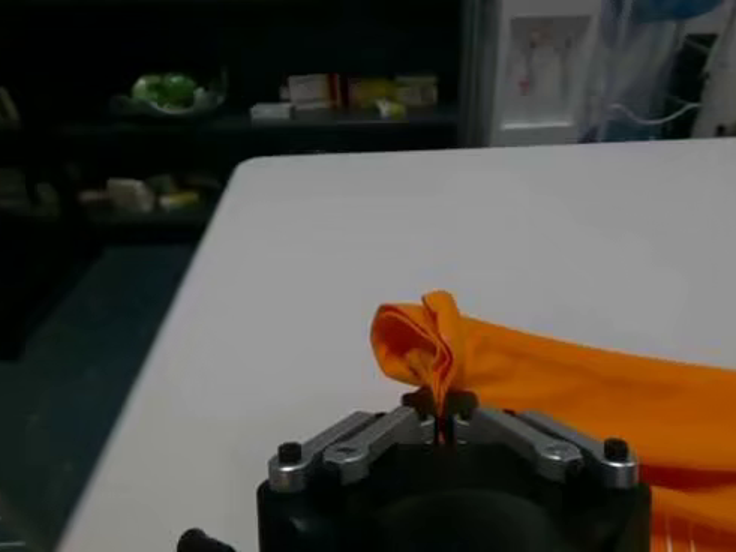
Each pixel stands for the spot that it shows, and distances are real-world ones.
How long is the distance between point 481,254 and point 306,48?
5.161 feet

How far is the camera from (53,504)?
3.871ft

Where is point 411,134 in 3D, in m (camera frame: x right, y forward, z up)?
(0.170, 1.879, 0.540)

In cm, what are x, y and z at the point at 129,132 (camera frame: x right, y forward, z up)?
(-76.5, 166.5, 46.2)

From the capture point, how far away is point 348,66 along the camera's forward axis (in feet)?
5.854

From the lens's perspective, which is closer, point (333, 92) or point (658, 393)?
point (658, 393)

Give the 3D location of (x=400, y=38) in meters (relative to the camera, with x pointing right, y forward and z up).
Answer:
(0.119, 1.728, 0.833)

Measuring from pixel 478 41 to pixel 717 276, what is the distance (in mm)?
1399

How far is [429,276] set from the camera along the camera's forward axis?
0.408 m

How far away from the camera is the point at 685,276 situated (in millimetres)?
382

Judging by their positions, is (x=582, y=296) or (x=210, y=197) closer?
(x=582, y=296)

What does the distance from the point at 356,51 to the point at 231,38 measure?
16.90 inches

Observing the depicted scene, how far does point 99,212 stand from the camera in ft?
6.281

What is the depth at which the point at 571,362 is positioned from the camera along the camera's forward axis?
25.3cm

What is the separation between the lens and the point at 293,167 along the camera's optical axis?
0.592m

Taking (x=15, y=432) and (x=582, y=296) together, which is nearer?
(x=582, y=296)

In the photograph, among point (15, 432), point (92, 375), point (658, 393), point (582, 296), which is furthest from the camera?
point (92, 375)

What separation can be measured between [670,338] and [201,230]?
1.961 m

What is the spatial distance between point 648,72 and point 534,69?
676 mm

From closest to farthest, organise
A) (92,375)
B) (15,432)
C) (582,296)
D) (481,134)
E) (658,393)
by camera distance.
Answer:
(658,393), (582,296), (15,432), (92,375), (481,134)

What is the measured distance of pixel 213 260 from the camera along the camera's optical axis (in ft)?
1.471

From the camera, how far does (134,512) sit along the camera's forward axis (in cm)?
26.6

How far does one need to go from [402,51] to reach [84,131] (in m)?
1.089
